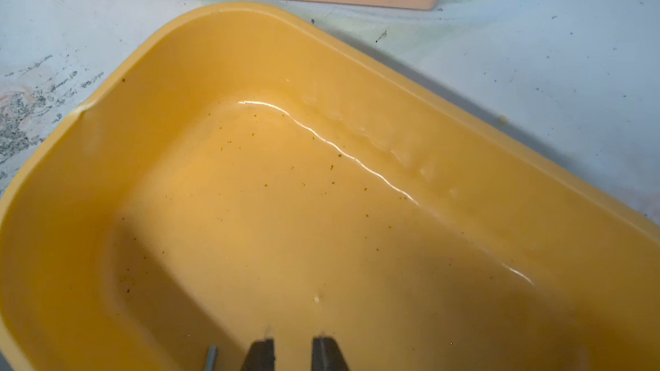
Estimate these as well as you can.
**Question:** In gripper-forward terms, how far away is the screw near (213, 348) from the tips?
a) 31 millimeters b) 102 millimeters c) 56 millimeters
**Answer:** c)

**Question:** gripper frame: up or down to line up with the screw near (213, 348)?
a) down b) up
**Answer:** a)

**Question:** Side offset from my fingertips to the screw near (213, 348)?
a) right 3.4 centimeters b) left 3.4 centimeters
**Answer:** b)

